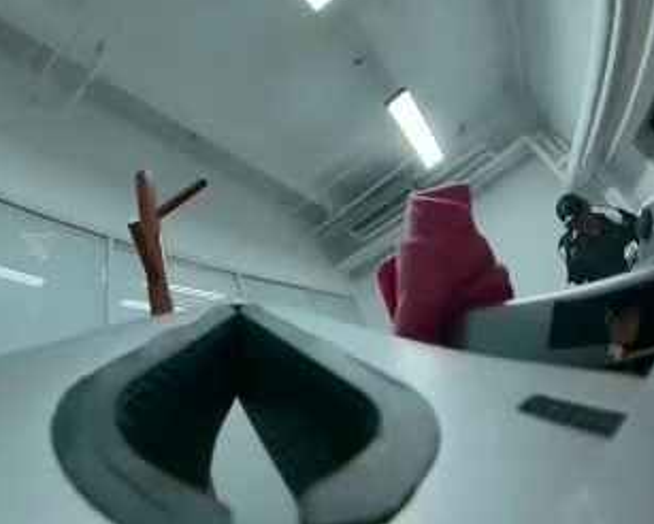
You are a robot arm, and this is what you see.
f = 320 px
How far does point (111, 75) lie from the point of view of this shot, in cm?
approx. 137.2 centimetres
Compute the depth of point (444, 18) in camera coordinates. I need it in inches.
approx. 74.6 inches
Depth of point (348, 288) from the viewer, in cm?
approx. 365.7 centimetres
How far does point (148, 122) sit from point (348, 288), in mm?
approx. 2622 millimetres
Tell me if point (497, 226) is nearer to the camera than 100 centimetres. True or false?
false
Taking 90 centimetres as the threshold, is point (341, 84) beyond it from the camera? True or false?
true
